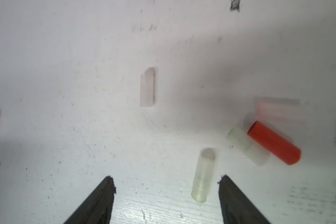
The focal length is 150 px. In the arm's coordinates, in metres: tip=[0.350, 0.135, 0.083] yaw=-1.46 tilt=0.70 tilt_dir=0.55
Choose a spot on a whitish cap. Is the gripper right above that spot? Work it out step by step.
Whitish cap: pixel (247, 146)
Going straight down, the gripper lands at: (189, 157)
Offset right in the image: about 0.058 m
Offset up in the image: about 0.013 m
Image right, in the arm's axes = (cos(yaw), sin(yaw)) = (cos(-1.46), sin(-1.46)) = (0.111, -0.994)
Image up, in the arm's axes = (-sin(yaw), cos(yaw)) = (0.994, 0.111)
Move = offset right * image right + offset up * image up = 0.058 * (0.111, -0.994) + 0.013 * (0.994, 0.111) = (0.019, -0.056) m
New position = tip + move = (0.350, 0.135) + (0.019, -0.056) = (0.369, 0.079) m
Length of the move = sqrt(0.019^2 + (-0.056)^2) = 0.059 m
Lined up (within 0.02 m)? 0.059 >= 0.02, so no
